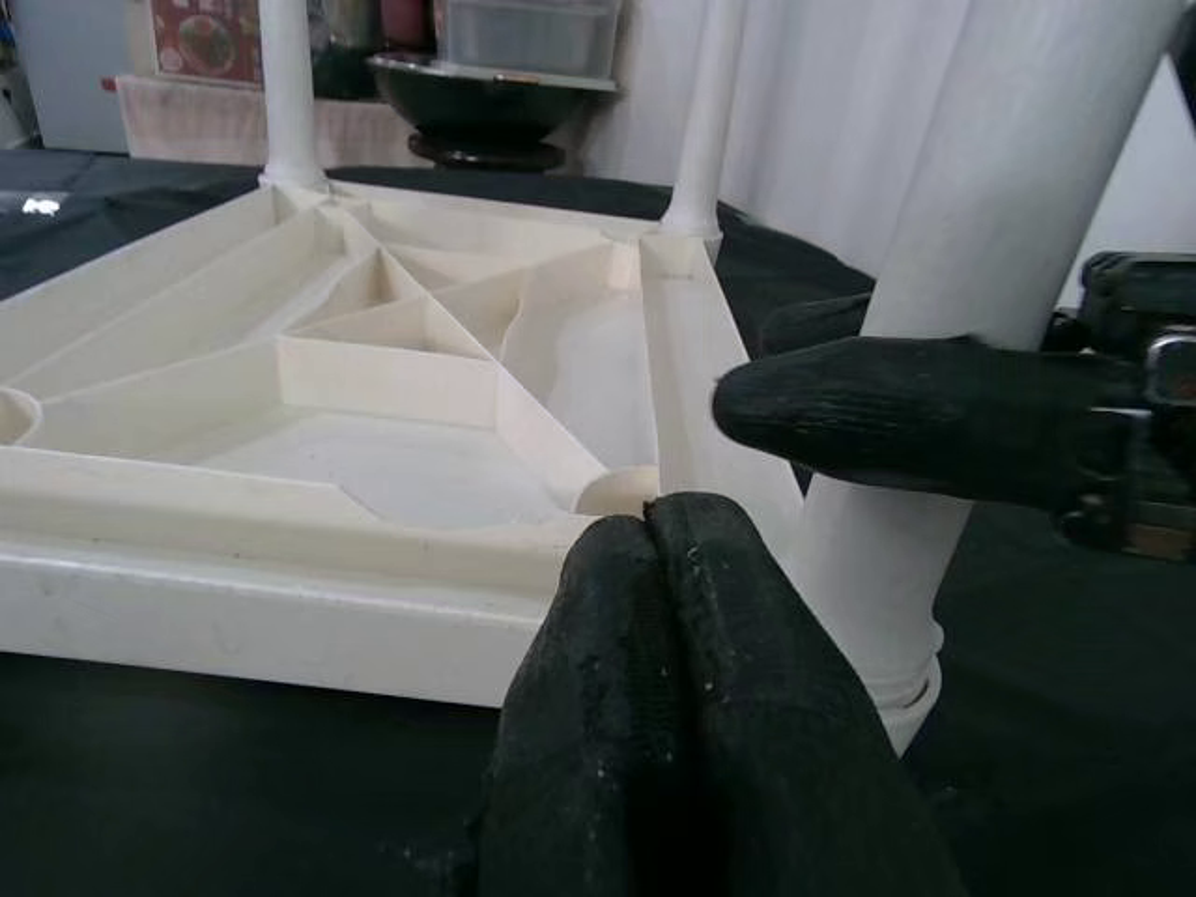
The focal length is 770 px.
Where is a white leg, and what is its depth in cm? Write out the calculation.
Pixel: (292, 163)
Edges: (264, 95), (312, 93)
Apparent size = √((312 − 264)² + (95 − 93)²) = 48 px
Real size ≈ 3.1 cm
Depth = focal length × real size / apparent size = 770 × 3.1 / 48 = 49.7 cm
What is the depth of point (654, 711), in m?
0.062
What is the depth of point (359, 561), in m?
0.178
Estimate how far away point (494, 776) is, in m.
0.061
